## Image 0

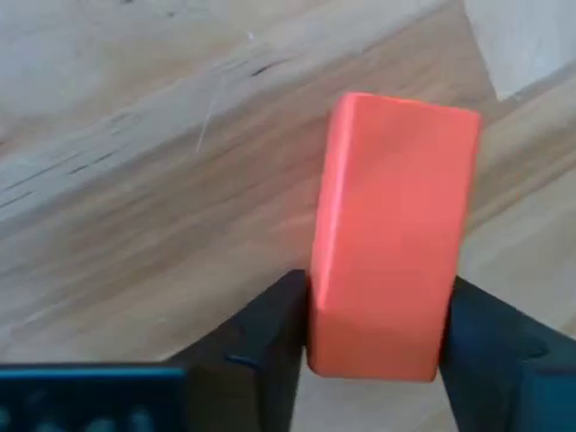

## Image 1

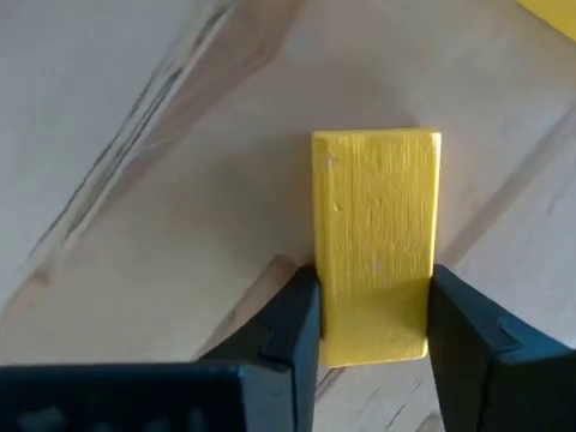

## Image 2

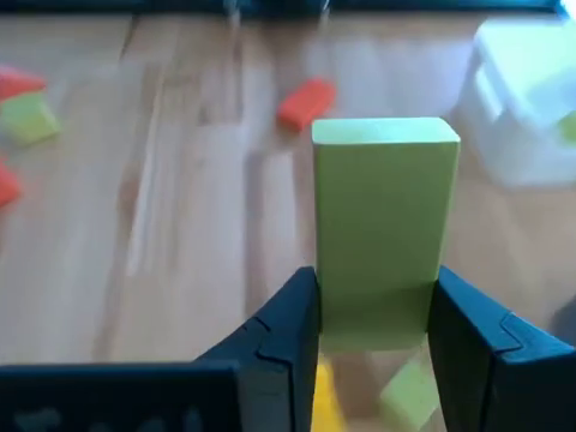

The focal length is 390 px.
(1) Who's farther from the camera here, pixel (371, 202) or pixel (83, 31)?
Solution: pixel (83, 31)
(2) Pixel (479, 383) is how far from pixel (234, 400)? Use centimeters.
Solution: 4.8
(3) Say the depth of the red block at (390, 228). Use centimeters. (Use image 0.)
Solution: 8.1
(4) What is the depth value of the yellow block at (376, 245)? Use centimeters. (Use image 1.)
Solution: 9.2
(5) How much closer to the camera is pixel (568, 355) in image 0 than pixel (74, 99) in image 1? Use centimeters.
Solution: 3.8
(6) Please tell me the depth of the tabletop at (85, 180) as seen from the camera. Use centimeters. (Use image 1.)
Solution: 10.0
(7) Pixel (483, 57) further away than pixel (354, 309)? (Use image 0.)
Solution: Yes
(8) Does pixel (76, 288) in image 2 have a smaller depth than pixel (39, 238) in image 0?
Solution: No
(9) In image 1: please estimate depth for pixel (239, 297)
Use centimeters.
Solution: 10.8
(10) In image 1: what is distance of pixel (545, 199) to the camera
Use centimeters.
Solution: 9.9
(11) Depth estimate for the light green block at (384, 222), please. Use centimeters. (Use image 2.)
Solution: 8.3
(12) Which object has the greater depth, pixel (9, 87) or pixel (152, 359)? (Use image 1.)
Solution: pixel (152, 359)
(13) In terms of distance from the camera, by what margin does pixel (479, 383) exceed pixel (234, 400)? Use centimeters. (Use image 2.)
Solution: 2.6
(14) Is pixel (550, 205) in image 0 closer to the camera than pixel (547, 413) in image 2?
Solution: No
